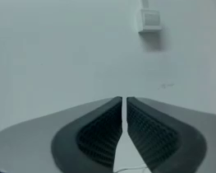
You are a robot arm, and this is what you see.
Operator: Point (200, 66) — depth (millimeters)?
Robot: Depth: 523 mm.
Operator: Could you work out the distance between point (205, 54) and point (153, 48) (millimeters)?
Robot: They're about 344 mm apart.
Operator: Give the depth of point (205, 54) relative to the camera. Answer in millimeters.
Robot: It's about 524 mm away.
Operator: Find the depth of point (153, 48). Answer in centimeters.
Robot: Maybe 44.2 cm.
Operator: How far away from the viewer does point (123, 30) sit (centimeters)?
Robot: 40.3 cm from the camera.
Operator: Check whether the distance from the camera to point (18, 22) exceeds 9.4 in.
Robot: Yes
